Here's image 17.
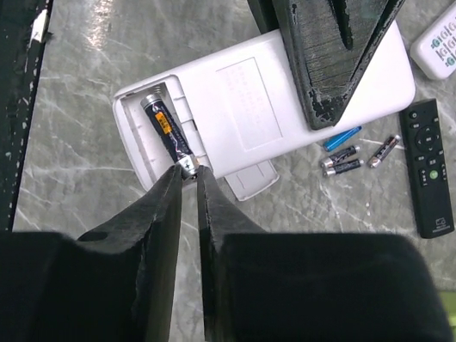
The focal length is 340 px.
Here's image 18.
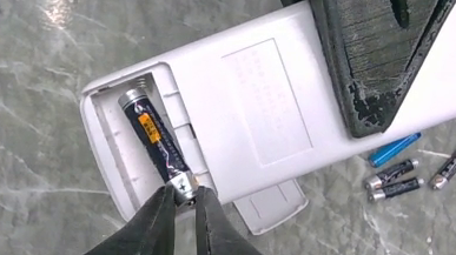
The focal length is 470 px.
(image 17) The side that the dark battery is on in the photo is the left.
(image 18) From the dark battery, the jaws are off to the right as seen in the photo.
